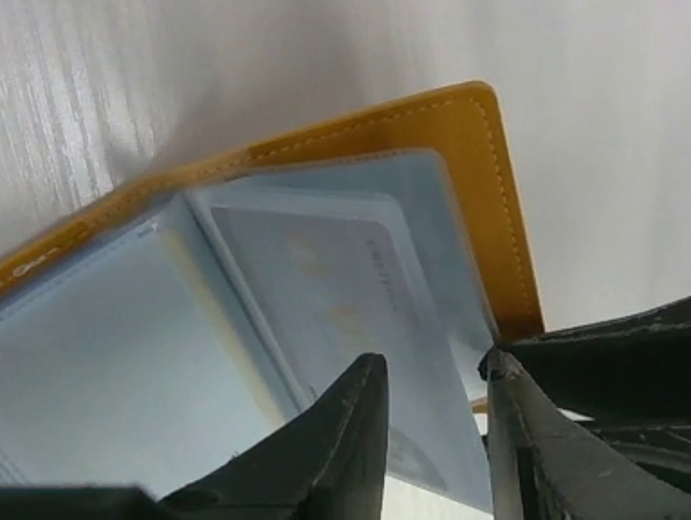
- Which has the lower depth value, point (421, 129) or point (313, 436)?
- Point (313, 436)
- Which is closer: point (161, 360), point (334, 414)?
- Point (334, 414)
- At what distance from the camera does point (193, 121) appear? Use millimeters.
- 177 millimeters
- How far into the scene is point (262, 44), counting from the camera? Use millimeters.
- 183 millimeters
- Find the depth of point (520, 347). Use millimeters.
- 180 millimeters
